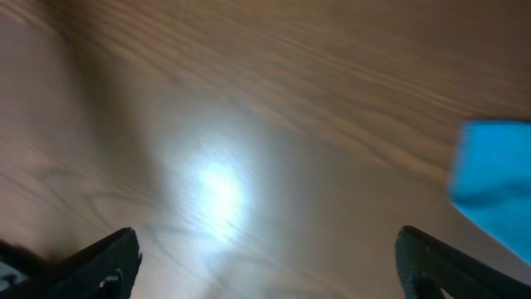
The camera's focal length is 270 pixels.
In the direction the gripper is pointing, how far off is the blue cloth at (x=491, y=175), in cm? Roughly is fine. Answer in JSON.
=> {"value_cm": 16}
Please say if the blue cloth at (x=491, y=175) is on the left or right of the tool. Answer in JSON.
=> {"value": "right"}
